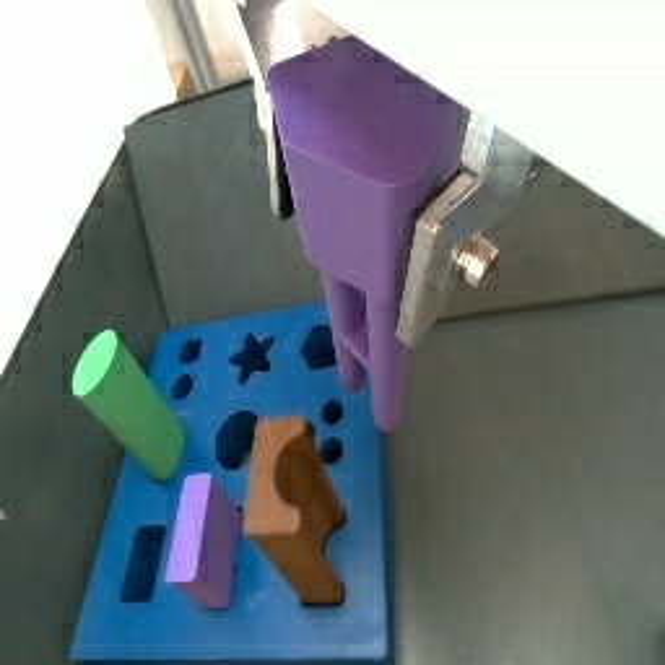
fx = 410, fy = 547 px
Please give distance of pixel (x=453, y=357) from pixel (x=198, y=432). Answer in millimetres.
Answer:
243
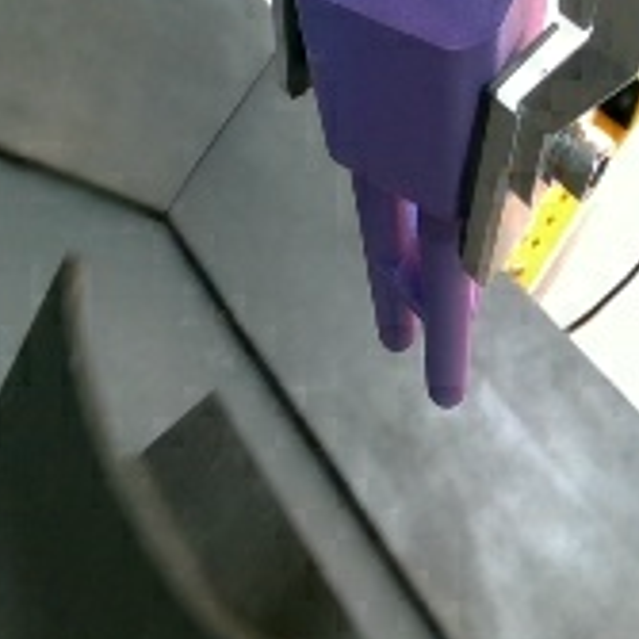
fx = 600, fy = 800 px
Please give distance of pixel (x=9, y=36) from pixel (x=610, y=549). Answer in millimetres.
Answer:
453
